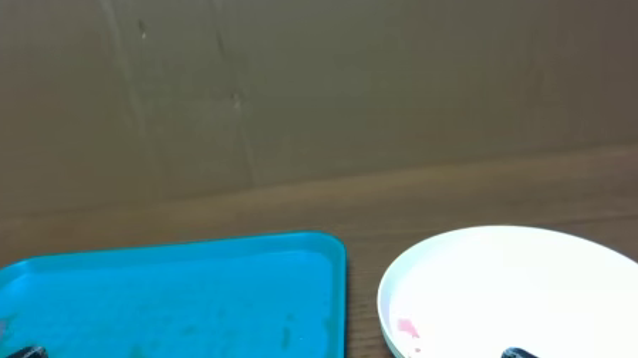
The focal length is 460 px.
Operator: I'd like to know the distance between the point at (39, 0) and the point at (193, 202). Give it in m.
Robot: 0.329 meters.
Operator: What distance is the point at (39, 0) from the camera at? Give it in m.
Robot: 0.571 meters.
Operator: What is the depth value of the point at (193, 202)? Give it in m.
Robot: 0.632 meters.
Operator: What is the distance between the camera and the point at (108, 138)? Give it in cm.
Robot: 63.5 centimeters.
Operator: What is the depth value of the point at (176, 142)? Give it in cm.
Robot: 63.1 centimeters.
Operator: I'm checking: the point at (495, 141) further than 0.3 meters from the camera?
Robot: Yep.
